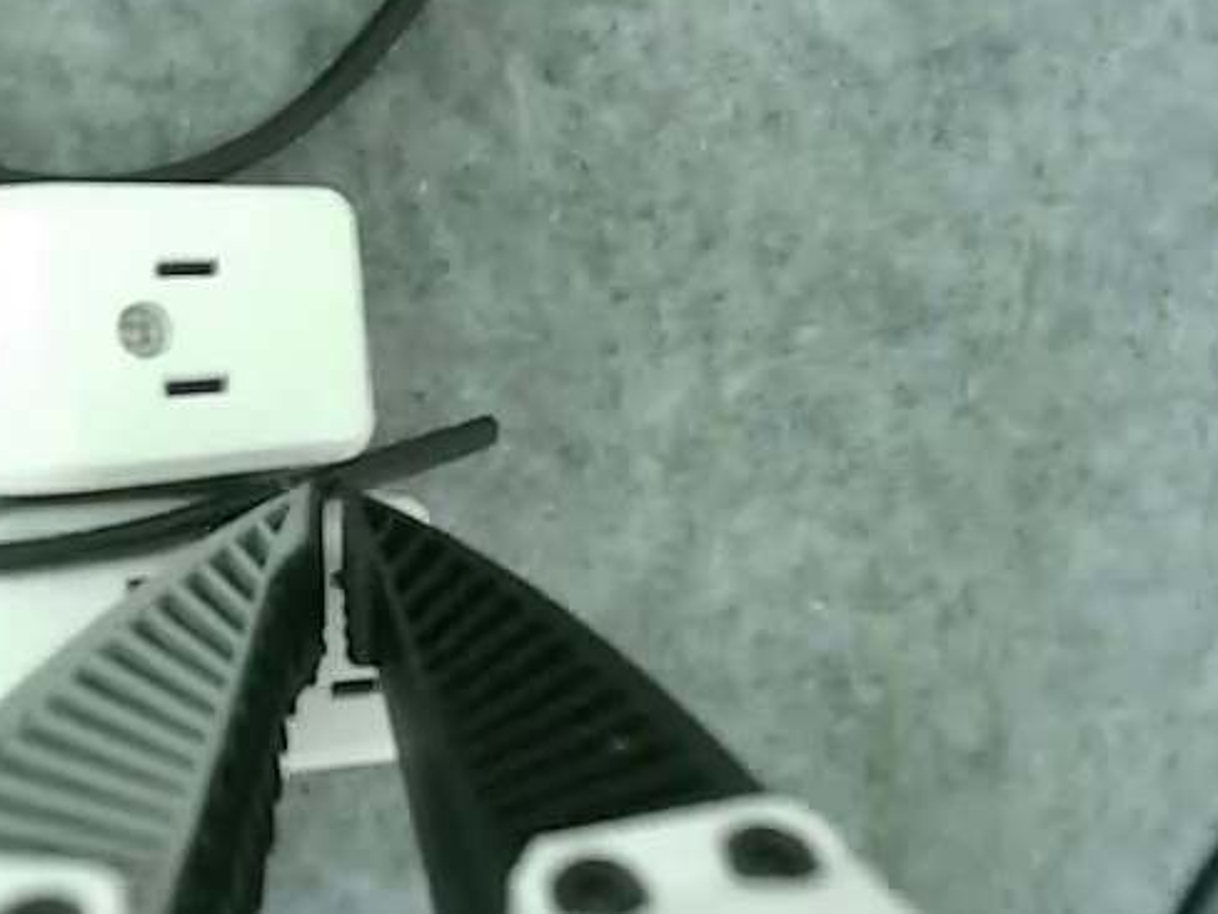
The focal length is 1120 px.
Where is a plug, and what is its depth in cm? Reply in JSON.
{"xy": [31, 340], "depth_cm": 11.0}
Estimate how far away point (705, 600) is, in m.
0.175
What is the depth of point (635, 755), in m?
0.085
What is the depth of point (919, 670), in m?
0.197
